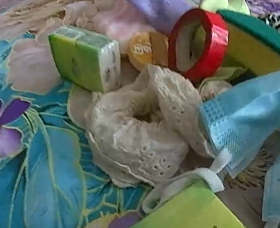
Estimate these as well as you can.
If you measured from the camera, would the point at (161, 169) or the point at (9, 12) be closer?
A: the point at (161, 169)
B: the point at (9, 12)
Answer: A
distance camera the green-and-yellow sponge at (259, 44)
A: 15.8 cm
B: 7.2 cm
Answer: A
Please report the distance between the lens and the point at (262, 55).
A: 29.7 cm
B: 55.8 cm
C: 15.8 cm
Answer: C
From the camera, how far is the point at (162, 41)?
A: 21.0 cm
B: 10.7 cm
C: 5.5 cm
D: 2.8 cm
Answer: A
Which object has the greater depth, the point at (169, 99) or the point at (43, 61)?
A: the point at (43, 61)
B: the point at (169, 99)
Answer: A
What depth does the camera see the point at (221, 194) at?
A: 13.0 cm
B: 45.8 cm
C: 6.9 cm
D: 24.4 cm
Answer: A
